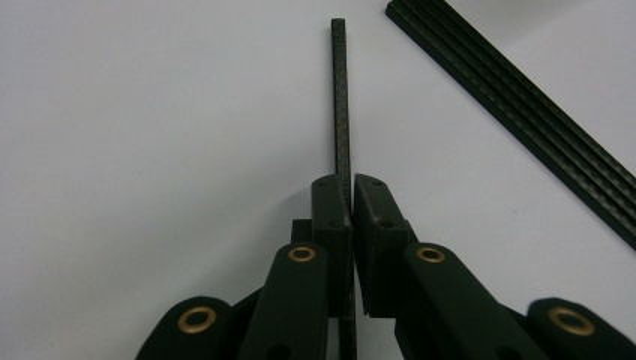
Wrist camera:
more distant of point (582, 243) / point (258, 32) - point (258, 32)
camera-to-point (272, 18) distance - 14.4 cm
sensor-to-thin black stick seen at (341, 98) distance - 12.8 cm
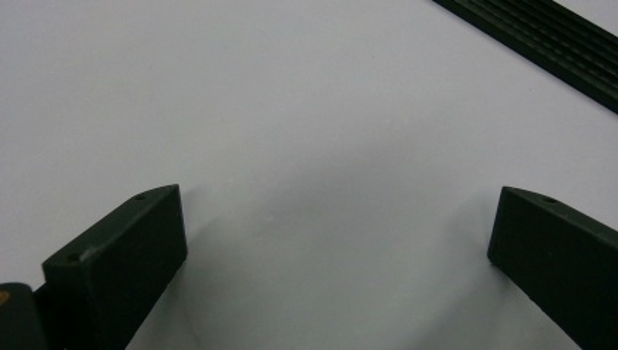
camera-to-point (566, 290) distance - 6.5 cm
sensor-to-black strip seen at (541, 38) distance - 13.3 cm
